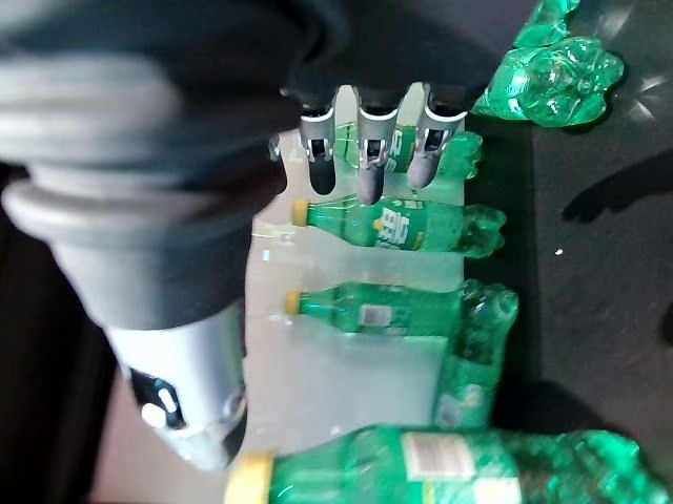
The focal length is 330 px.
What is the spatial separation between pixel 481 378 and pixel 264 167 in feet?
0.902

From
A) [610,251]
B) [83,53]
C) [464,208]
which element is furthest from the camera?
[464,208]

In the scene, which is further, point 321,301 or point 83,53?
point 321,301

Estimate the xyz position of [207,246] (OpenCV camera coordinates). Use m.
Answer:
(-0.021, -0.004, 0.061)

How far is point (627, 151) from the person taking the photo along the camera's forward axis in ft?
0.788

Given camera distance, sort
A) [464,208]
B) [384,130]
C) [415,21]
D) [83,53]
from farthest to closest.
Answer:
1. [464,208]
2. [384,130]
3. [415,21]
4. [83,53]

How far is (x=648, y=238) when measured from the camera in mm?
221

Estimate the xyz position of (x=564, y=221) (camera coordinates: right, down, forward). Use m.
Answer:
(0.202, -0.039, 0.276)

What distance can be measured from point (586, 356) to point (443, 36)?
0.880ft

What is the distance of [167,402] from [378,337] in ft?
0.981

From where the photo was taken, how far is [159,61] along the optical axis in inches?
1.64

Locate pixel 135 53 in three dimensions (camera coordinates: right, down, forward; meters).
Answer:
(-0.023, -0.026, 0.041)

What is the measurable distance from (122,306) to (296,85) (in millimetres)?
61

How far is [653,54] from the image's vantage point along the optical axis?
23.4 cm

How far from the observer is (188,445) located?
84 millimetres

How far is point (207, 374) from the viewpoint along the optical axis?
3.00 inches

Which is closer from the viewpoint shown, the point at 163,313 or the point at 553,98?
the point at 163,313

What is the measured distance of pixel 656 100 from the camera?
22.9 cm

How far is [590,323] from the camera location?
0.803ft

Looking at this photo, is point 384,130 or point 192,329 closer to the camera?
point 192,329

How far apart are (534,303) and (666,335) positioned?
0.302ft

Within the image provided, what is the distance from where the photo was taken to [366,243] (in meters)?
0.329

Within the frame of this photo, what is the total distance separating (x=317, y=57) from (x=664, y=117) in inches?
11.54
